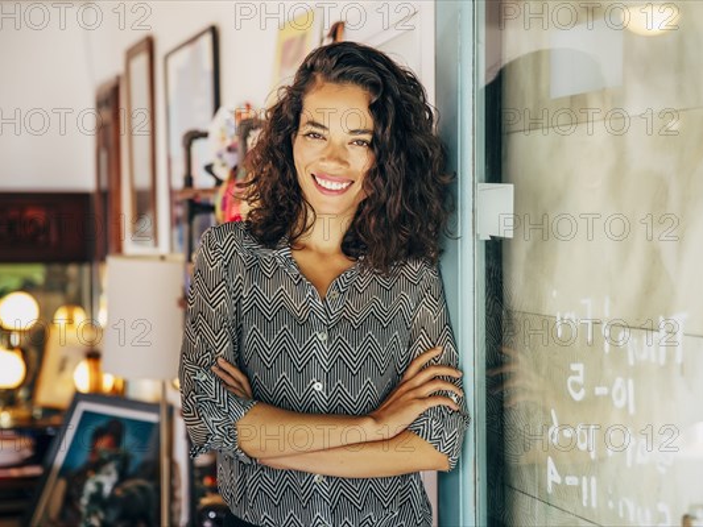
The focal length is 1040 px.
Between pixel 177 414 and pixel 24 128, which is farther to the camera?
pixel 24 128

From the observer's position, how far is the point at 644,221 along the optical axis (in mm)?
1432

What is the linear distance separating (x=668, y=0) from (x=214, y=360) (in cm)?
90

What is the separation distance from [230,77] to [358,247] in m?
1.47

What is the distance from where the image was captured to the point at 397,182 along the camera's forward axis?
1777 millimetres

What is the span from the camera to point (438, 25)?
1.88 metres

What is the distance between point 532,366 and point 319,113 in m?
0.56

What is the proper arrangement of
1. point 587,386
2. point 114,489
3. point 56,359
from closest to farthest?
1. point 587,386
2. point 114,489
3. point 56,359

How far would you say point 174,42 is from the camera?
372 cm

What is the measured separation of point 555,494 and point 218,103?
6.40 ft

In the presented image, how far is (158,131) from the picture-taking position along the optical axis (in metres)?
4.06

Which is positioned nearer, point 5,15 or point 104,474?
point 104,474

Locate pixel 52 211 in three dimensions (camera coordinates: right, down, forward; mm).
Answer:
(-1474, -257, 5128)

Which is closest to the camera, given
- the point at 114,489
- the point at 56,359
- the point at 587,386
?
the point at 587,386

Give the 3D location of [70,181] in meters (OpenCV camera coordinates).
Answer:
(-1.40, -0.41, 5.19)

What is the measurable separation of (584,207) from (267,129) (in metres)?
0.61

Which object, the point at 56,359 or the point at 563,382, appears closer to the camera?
the point at 563,382

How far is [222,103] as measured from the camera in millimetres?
3228

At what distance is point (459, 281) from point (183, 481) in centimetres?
212

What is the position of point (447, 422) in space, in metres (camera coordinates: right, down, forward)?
(0.16, 0.27, 1.74)

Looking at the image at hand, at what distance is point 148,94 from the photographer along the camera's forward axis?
13.6ft

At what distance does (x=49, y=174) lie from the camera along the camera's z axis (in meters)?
5.15

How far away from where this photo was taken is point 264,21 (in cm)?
279
